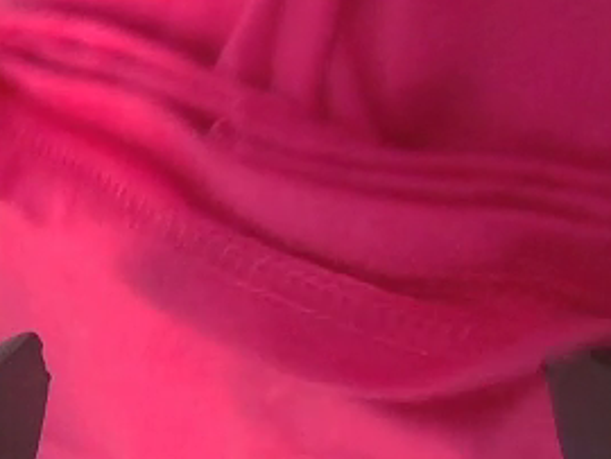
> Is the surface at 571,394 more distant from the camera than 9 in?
no
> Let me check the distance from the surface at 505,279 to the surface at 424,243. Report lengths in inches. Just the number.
0.6
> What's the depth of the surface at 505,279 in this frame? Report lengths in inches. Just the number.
5.4
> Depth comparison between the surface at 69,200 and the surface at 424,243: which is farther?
surface at 69,200
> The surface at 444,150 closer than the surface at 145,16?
yes
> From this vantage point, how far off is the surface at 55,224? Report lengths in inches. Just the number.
7.6
